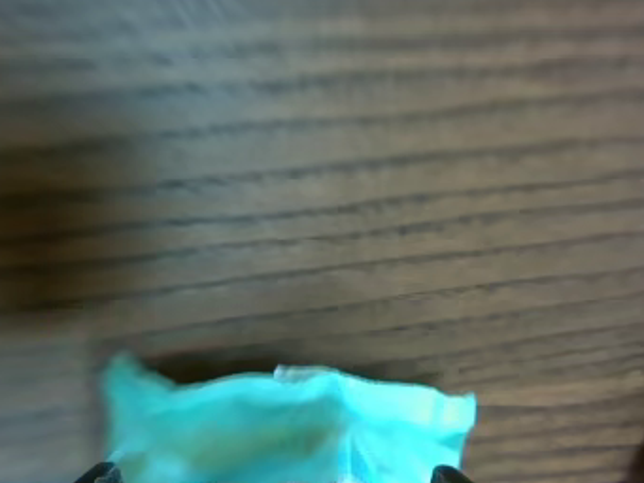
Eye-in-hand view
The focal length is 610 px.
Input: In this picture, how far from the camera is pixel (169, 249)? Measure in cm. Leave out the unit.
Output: 12.8
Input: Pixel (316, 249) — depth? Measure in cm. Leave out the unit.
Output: 14.1
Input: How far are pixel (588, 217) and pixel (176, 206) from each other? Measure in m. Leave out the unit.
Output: 0.111
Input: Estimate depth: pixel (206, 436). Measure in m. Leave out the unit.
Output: 0.118
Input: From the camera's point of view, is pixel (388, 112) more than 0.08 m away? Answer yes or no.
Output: Yes
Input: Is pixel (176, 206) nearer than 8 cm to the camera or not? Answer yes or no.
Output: No
